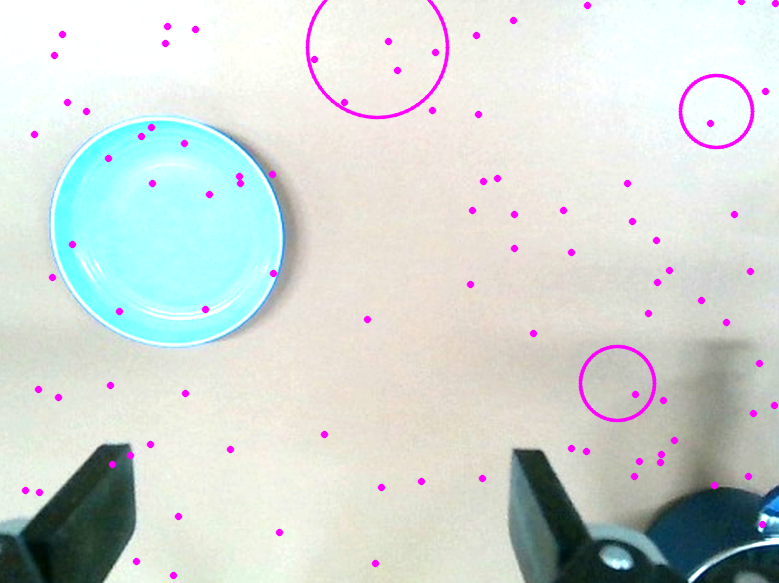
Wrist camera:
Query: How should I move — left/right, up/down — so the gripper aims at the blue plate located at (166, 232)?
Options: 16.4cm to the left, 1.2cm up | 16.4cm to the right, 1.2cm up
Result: 16.4cm to the left, 1.2cm up
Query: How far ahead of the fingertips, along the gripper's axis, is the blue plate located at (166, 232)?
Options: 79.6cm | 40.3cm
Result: 40.3cm
